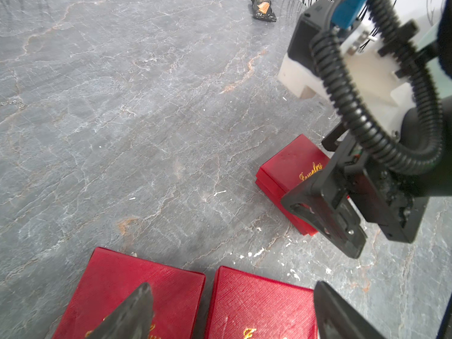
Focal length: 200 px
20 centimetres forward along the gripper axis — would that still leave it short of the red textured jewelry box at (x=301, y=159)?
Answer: no
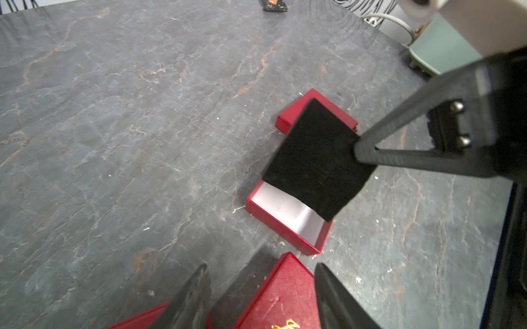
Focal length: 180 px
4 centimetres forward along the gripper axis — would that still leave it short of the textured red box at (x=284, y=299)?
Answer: no
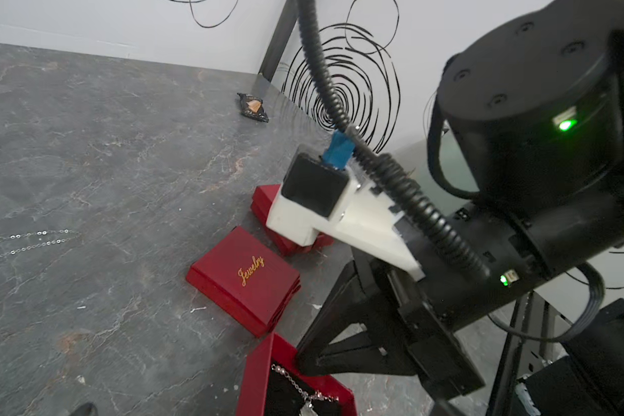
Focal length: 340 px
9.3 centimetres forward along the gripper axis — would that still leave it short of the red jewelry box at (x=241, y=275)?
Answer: yes
